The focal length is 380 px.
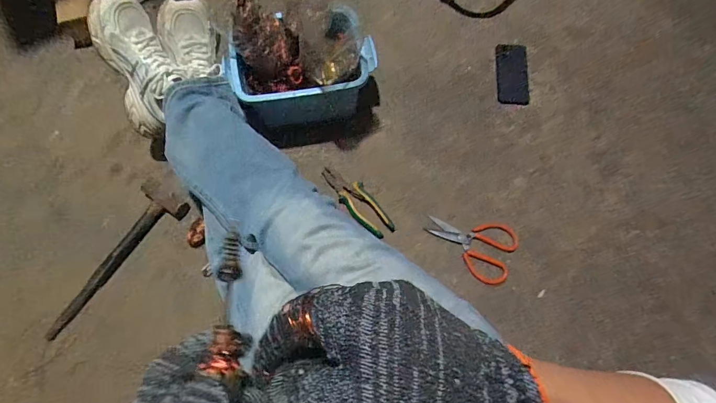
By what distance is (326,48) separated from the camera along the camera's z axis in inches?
29.11

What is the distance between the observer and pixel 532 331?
745 millimetres

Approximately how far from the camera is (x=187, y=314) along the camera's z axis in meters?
0.78

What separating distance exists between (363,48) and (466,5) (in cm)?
32.3

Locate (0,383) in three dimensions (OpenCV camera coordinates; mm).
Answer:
(-681, 348, 726)

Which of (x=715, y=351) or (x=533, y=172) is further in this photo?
(x=533, y=172)

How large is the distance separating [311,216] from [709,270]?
61.7 centimetres

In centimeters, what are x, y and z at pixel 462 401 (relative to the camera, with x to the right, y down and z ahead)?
(4.6, 8.8, 16.8)

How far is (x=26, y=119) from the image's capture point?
86.1 cm

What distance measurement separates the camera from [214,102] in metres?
0.69

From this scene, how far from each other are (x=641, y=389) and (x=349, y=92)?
695 mm

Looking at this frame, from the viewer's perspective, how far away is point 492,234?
2.572 ft

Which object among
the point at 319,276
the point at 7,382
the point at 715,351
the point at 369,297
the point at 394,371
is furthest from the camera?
the point at 7,382

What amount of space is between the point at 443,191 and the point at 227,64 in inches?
19.93

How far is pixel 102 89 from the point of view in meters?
0.88

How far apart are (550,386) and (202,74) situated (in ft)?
2.38

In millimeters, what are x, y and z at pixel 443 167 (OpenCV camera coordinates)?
(185, -75, 828)

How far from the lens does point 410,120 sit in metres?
0.87

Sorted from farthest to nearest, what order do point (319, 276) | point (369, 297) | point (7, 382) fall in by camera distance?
point (7, 382) → point (319, 276) → point (369, 297)

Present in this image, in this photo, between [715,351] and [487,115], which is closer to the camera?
[715,351]

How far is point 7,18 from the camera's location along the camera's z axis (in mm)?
881

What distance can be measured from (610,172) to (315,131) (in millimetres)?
642

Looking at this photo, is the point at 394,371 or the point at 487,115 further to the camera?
the point at 487,115
